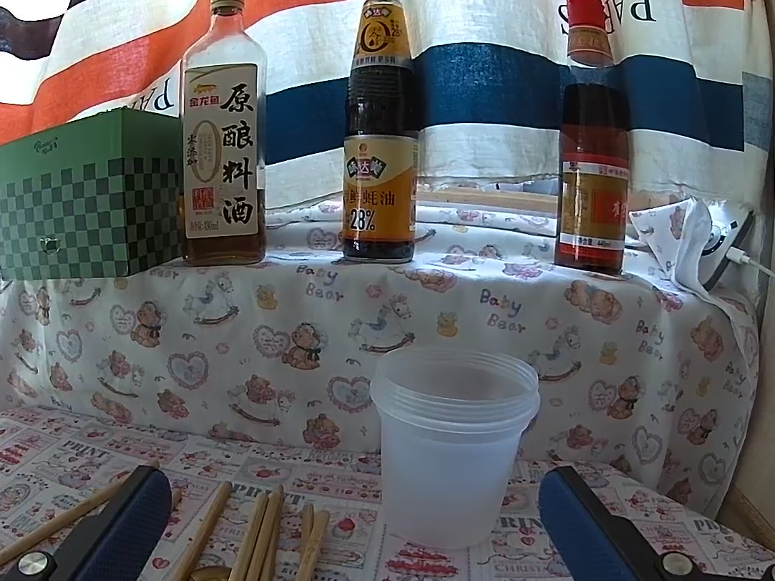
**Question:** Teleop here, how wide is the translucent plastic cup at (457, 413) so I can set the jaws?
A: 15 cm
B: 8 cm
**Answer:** B

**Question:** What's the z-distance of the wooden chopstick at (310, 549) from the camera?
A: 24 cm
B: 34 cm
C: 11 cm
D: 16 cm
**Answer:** A

